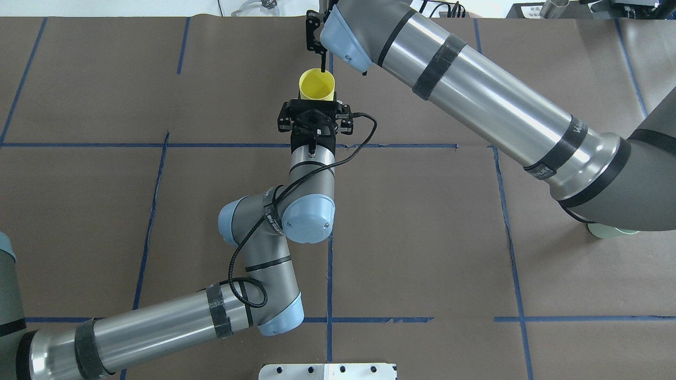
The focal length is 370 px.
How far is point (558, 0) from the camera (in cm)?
107.8
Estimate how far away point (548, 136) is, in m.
0.400
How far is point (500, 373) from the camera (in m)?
0.724
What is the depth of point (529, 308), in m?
0.766
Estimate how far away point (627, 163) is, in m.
0.383
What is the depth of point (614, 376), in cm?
72.9
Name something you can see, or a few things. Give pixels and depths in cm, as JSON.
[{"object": "silver metal cup", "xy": [551, 9], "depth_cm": 107.7}]
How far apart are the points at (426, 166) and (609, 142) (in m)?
0.493
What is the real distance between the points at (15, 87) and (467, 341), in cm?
124.1
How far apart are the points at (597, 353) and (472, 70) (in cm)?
67.3
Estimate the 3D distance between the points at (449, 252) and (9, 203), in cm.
99.3
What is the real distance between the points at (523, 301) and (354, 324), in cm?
35.8
